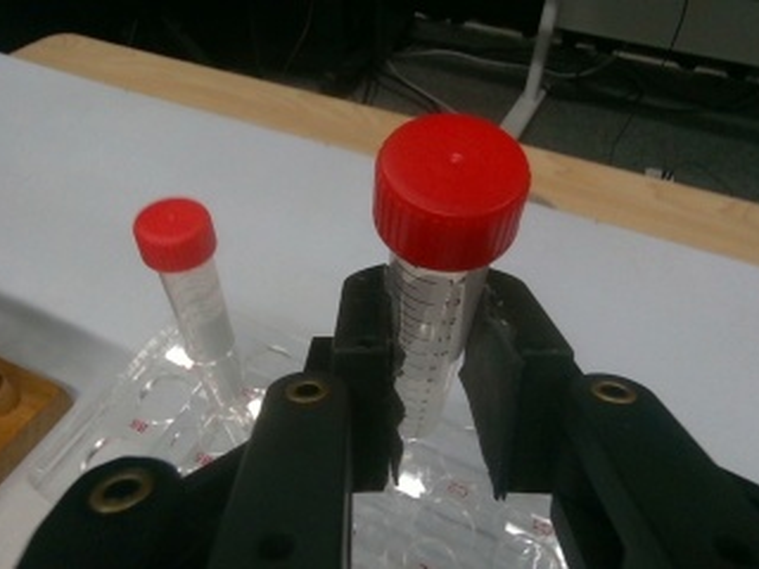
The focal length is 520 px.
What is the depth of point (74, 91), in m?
0.443
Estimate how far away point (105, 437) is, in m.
0.157
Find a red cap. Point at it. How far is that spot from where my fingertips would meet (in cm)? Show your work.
Where the fingertips would meet: at (419, 314), depth ≈ 11.2 cm
Red cap: at (174, 233), depth ≈ 13.7 cm
Ahead = object depth − fingertip depth = 13.7 − 11.2 = 2.5 cm
Right of the fingertips ≈ -6.3 cm
Down from the fingertips ≈ -2.0 cm
Total distance = √(ahead² + right² + down²) = √(2.5² + (-6.3)² + (-2.0)²) = 7.1 cm
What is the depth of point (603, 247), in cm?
31.7
